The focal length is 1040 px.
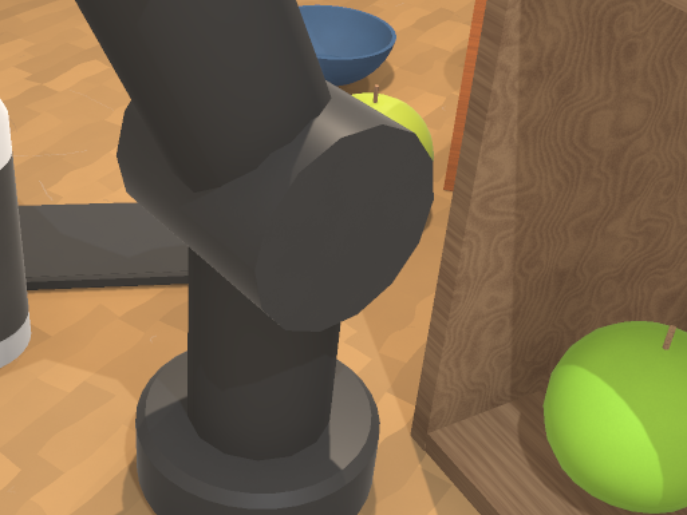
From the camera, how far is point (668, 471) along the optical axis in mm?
392

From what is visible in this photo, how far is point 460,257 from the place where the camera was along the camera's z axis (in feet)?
1.323

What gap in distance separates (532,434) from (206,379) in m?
0.158

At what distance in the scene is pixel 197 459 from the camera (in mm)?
399

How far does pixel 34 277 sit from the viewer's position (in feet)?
1.727

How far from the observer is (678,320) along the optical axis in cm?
52.1

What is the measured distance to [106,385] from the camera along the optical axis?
47.8cm

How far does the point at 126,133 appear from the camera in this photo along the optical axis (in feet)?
1.176

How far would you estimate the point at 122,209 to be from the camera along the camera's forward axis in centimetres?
58.5

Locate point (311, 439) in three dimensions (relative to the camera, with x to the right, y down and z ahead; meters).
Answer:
(-0.013, 0.072, 0.410)

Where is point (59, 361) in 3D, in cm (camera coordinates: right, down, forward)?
(-13.5, 5.0, 48.8)

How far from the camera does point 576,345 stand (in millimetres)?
427

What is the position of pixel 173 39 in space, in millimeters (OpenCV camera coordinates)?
(-46, -59, 276)
